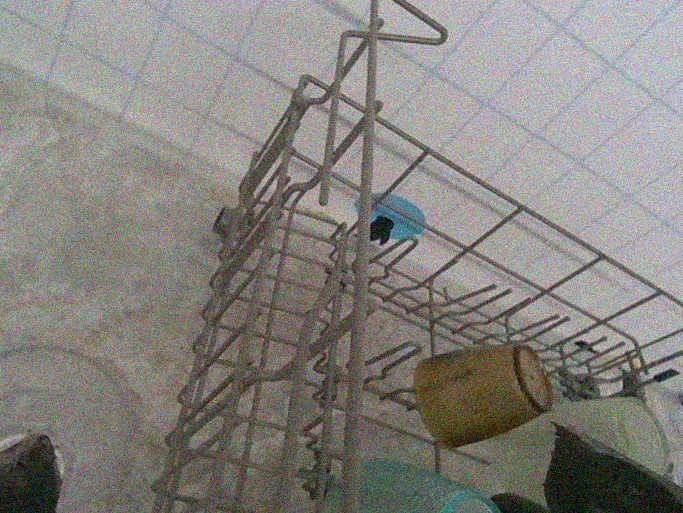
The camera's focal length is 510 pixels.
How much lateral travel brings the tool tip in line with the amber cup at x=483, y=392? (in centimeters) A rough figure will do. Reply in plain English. Lining my fingers up with the amber cup at x=483, y=392 takes a sideways move of 13 cm to the right.
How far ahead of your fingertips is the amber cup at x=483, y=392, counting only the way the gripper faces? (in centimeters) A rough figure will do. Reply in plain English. The fingertips would draw even with the amber cup at x=483, y=392 after a forward move of 21 cm.
